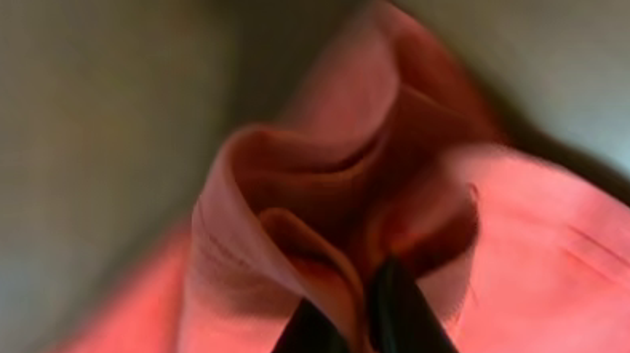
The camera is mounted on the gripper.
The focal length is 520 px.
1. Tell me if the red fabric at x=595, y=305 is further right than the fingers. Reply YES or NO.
YES.
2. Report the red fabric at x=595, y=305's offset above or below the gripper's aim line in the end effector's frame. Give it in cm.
down: 4.3
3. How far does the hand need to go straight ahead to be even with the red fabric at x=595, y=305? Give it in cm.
4.2
